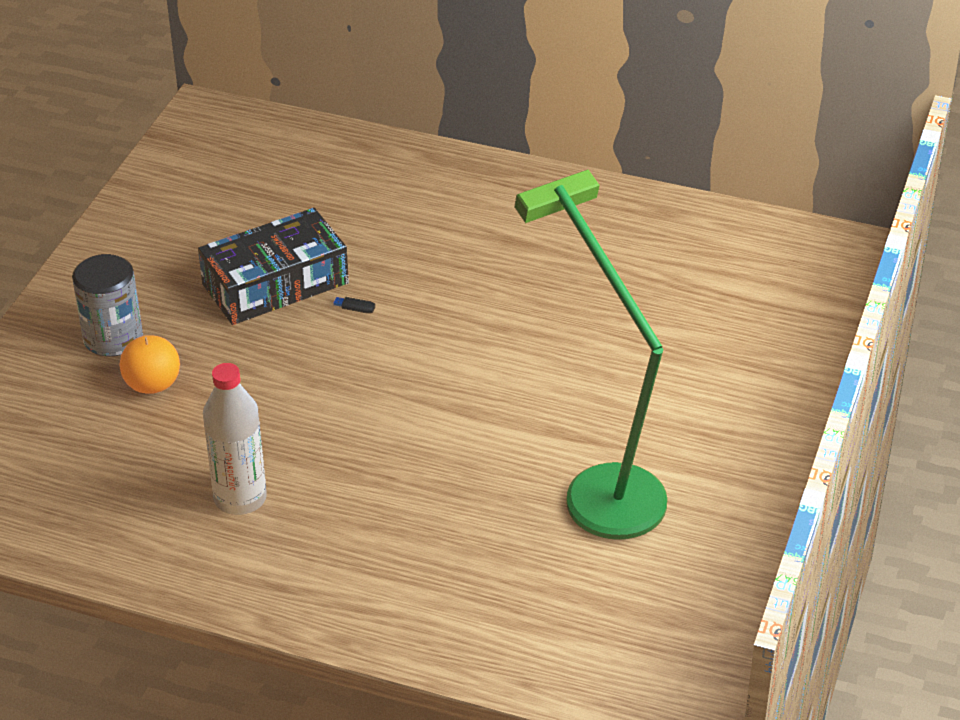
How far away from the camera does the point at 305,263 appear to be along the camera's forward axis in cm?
268.8

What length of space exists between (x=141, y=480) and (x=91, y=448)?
84 millimetres

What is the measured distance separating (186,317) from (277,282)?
0.13 meters

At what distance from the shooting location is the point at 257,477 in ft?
7.96

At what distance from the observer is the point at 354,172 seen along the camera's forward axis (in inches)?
115.01

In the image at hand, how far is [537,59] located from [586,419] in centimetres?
54.8

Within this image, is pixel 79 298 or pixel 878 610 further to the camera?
pixel 878 610

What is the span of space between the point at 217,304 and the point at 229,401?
391mm

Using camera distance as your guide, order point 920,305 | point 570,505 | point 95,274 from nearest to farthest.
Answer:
1. point 570,505
2. point 95,274
3. point 920,305

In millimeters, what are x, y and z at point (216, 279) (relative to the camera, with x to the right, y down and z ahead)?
(-330, -101, 2680)

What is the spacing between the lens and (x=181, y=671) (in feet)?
10.19

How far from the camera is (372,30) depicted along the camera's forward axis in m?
2.90

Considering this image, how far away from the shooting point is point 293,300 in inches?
106.94

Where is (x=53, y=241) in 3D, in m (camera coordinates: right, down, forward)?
(-0.764, -0.212, 3.836)

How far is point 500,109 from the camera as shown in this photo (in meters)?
2.92

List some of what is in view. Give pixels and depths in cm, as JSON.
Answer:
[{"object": "can", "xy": [107, 304], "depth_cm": 258.7}, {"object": "USB stick", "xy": [355, 304], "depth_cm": 270.3}]

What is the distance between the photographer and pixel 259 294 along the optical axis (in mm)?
2680

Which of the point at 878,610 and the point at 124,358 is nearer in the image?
the point at 124,358
